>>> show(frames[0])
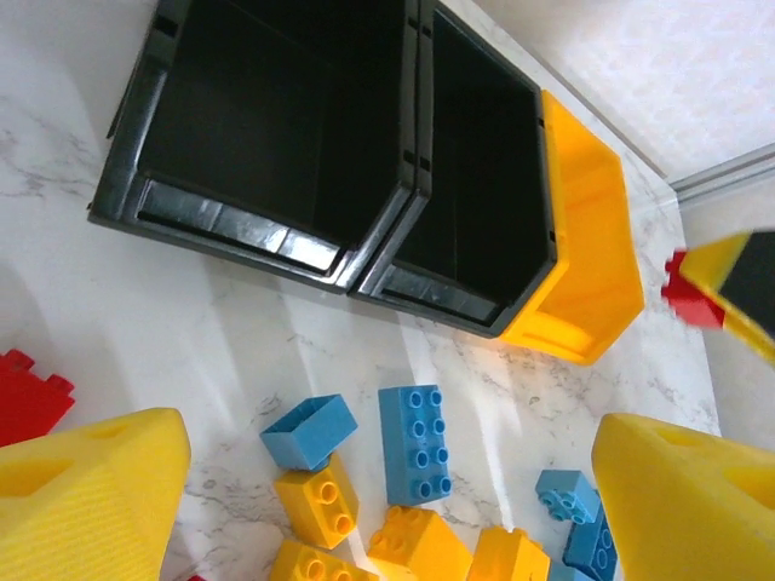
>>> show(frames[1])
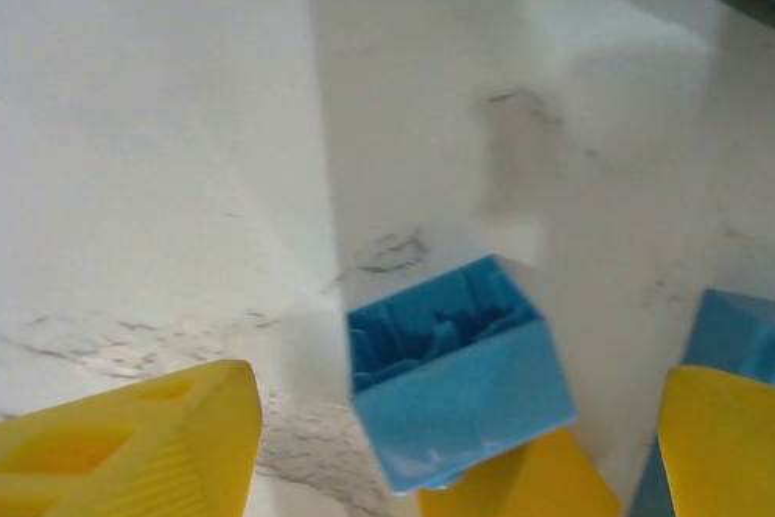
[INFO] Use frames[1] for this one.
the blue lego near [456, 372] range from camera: 9 centimeters.
